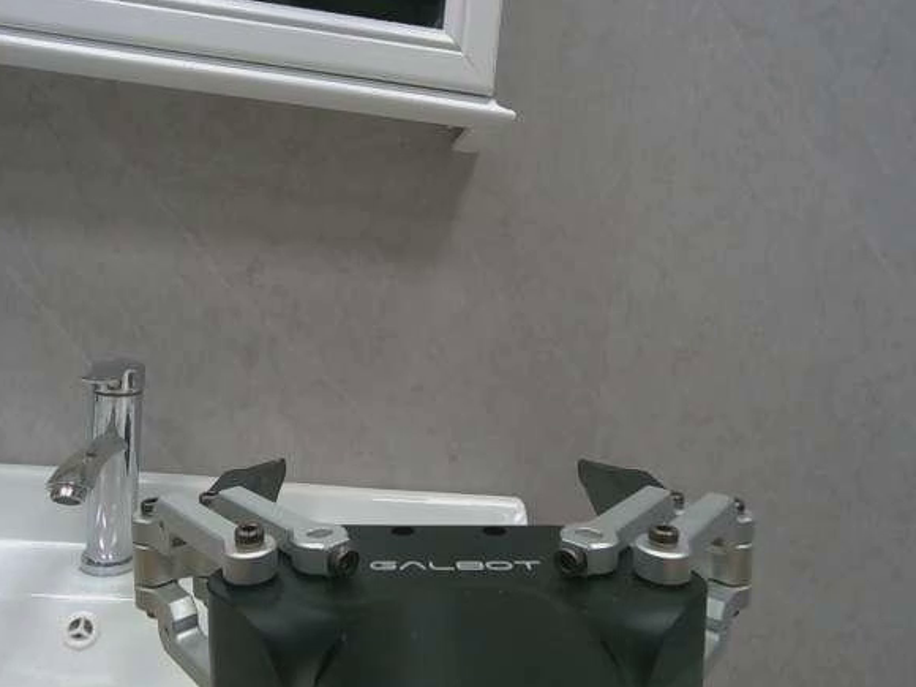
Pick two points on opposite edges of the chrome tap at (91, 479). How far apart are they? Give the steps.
Real size ≈ 19.4 cm
Edge pixels: (85, 573), (100, 362)
Size in the image = sqrt((100 - 85)^2 + (573 - 362)^2) = 212 px
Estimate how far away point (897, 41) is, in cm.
70.1
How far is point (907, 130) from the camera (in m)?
0.709
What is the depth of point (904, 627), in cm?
74.8
